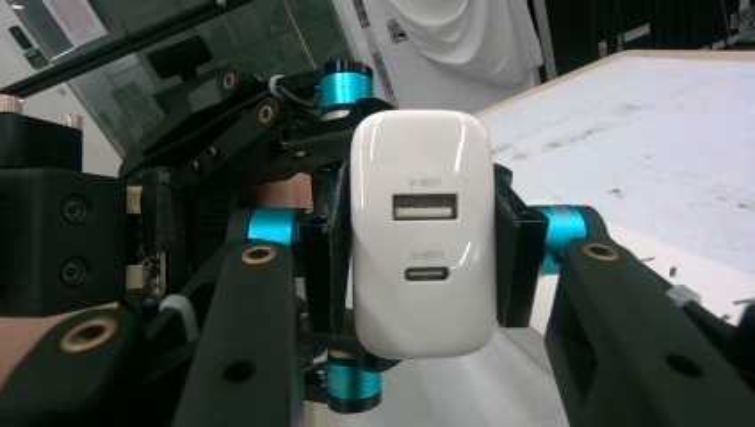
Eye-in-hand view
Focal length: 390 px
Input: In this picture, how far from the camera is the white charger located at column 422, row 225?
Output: approx. 8.6cm
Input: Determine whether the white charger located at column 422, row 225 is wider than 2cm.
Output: yep
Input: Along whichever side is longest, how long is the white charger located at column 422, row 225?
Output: approx. 5.5cm
